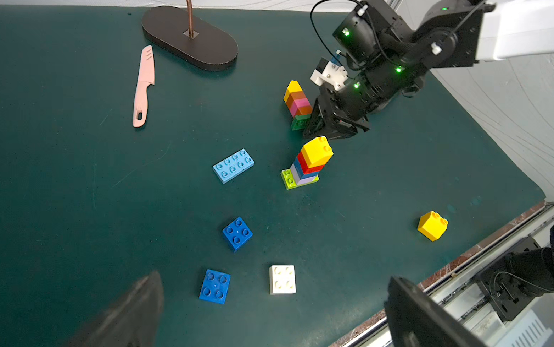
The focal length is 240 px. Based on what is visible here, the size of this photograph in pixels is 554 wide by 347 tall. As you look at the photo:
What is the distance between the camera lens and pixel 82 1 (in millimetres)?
479

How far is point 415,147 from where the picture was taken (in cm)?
53.9

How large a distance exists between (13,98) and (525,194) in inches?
40.08

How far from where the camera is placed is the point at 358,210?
42.7 centimetres

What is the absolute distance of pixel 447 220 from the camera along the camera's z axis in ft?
1.533

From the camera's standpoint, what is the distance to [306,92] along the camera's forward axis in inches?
20.94

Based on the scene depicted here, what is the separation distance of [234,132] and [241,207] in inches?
5.35

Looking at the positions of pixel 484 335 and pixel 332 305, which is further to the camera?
pixel 484 335

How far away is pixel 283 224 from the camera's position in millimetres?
382

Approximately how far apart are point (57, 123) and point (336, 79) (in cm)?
45.1

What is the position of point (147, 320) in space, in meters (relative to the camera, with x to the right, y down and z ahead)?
(-0.047, 0.050, 0.090)

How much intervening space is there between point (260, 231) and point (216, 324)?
0.122 meters

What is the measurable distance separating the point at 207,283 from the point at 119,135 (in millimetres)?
259

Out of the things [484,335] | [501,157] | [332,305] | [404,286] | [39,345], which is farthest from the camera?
[501,157]

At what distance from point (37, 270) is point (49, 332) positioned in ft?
0.223

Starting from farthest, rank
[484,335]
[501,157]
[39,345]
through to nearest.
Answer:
[501,157] > [484,335] > [39,345]

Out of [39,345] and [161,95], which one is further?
[161,95]

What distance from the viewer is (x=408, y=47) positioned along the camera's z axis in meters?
0.277

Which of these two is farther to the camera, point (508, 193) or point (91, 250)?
point (508, 193)

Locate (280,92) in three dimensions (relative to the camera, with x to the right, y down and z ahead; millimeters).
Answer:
(7, -166, 512)

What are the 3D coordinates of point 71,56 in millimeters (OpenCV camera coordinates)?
(-379, -203, 421)

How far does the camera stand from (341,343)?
1.085 feet

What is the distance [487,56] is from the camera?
0.810 feet
